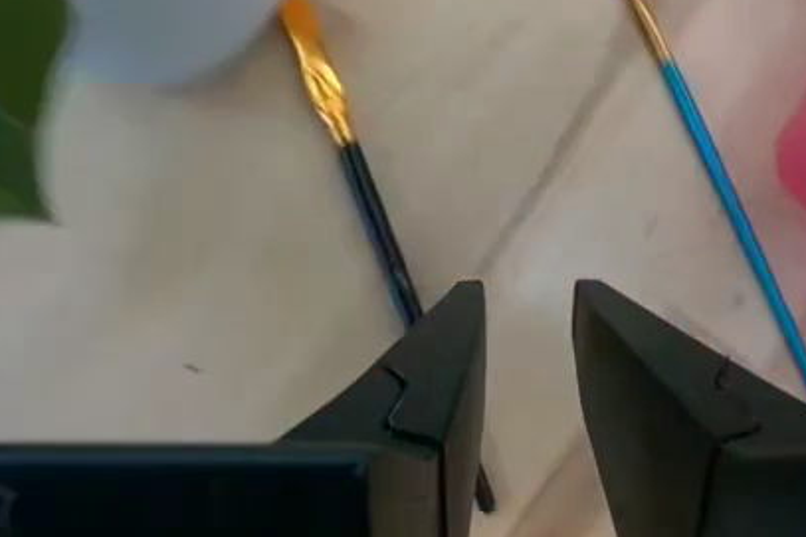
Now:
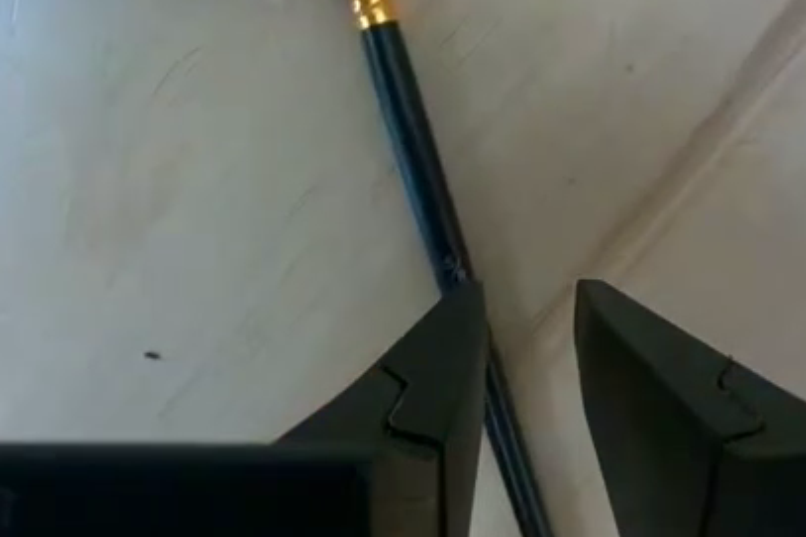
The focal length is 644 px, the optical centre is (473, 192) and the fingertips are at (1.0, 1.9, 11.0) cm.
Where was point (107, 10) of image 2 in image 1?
[169, 143]
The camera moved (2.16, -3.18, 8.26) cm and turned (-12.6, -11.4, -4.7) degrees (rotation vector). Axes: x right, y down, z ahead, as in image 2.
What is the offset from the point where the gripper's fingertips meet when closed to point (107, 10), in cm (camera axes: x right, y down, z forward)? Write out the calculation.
Same point in image 1: (169, 143)
Lens distortion: small
With the camera's turn undone = (169, 143) rotated by (12.6, 11.4, 4.7) degrees = (315, -15)
Parallax in x = 315 - 107 = 208 px
Pixels from centre = 315 - 473 = -158 px
Depth = (focal length · move right - pixels from centre · move ahead) / parallax = (644 · 2.16 - (-158) · 8.26) / 208 = (1391.04 - (-1305.08)) / 208 = 2696.12 / 208 = 13.0 cm
Right of the camera = (x - centre x) · depth / focal length = (107 - 473) · 13.0 / 644 = -7.4 cm
Down from the camera = (y - centre y) · depth / focal length = (10 - 192) · 13.0 / 644 = -3.7 cm
Offset = (right, down, depth) - fingertips = (-7.4, -3.7, 13.0) - (1.0, 1.9, 11.0) = (-8.4, -5.6, 2.0) cm
Between the fingers? no
